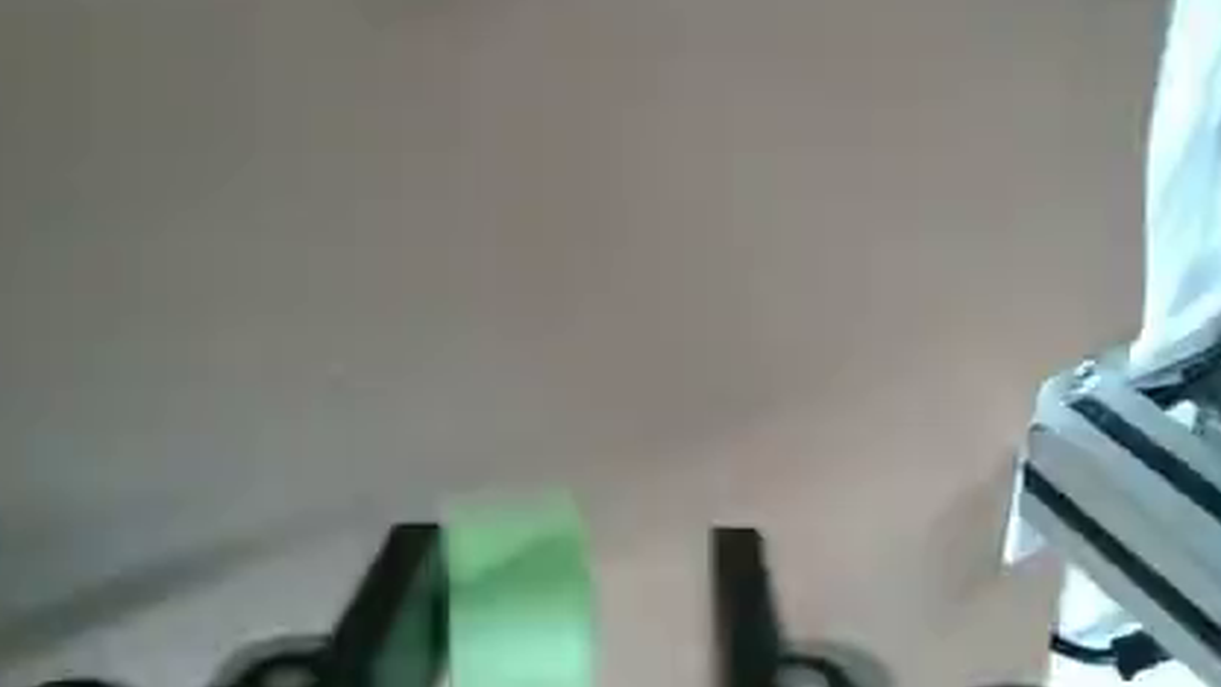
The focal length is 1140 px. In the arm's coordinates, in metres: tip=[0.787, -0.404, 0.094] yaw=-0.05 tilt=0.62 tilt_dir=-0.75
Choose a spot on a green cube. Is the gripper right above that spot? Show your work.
Green cube: at (515, 606)
Going straight down, the gripper lands at: (566, 561)
Offset right in the picture ≈ -0.008 m
Offset up in the picture ≈ -0.003 m
Picture right, in the arm's axes = (cos(yaw), sin(yaw)) = (cos(-0.05), sin(-0.05)) = (0.999, -0.050)
Picture up, in the arm's axes = (-sin(yaw), cos(yaw)) = (0.050, 0.999)
Move = offset right · picture right + offset up · picture up = -0.008 · (0.999, -0.050) + (-0.003) · (0.050, 0.999) = (-0.008, -0.003) m
Target = tip + move = (0.787, -0.404) + (-0.008, -0.003) = (0.779, -0.407) m
Distance to move = √((-0.008)² + (-0.003)²) = 0.009 m
Lined up (within 0.02 m)? 0.009 < 0.02, so yes
